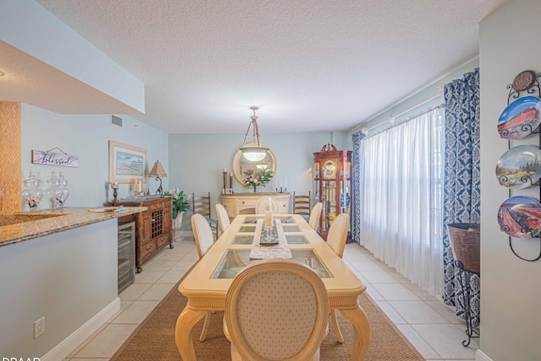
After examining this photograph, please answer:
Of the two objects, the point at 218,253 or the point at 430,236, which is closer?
the point at 218,253

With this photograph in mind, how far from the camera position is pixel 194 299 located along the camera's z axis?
1333 mm

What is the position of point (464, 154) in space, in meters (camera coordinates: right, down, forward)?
(1.73, -0.24, 2.24)

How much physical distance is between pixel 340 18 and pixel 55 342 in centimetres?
307

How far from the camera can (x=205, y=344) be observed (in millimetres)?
2039

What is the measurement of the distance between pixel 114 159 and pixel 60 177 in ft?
3.59

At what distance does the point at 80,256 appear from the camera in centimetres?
205

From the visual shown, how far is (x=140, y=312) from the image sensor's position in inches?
98.8

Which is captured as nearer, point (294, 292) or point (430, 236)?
point (294, 292)

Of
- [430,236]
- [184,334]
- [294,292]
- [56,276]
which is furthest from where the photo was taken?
[430,236]

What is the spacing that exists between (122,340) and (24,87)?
7.38 ft

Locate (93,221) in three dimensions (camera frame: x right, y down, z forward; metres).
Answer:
(-1.48, 0.34, 2.02)

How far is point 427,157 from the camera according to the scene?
2.85 meters

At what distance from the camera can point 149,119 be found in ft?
14.3

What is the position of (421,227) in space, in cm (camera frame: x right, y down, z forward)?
(178, 56, 295)

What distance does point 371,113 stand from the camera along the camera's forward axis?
4112mm

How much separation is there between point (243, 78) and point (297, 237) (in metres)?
1.73

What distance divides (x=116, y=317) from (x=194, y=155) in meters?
3.93

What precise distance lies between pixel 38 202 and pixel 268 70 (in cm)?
269

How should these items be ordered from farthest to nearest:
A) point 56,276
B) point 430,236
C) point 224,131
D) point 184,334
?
point 224,131 → point 430,236 → point 56,276 → point 184,334

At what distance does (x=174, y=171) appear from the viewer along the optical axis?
19.1 ft

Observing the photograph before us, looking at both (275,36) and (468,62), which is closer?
(275,36)

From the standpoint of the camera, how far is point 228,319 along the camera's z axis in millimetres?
1117
